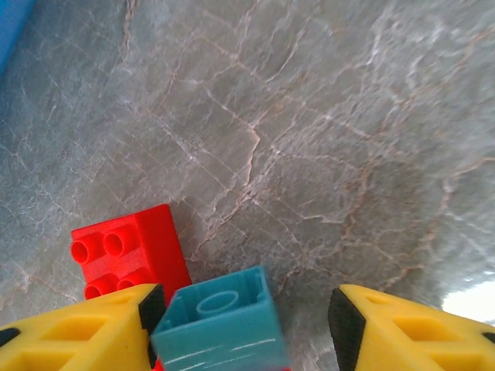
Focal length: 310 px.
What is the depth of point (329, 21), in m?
0.089
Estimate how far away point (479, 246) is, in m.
0.083
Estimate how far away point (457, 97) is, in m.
0.081
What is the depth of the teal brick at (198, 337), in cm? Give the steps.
True size ≈ 3.2 cm
Opposite edges: (155, 350), (276, 315)
Size in the image = √((276 - 155)² + (350 - 315)²) = 126 px
Depth = focal length · true size / size in the image = 310 · 3.2 / 126 = 7.9 cm
